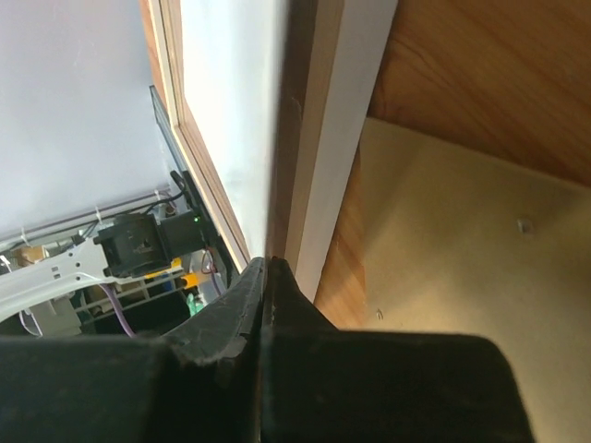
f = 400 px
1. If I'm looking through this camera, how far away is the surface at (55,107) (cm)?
About 67.4 centimetres.
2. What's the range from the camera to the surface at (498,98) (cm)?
Estimated at 11.0 centimetres.
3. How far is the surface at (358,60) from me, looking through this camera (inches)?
That's 5.5 inches.
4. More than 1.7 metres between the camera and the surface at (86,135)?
Nope
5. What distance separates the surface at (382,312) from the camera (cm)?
About 20.2 centimetres from the camera.
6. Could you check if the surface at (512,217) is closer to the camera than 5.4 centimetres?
Nope
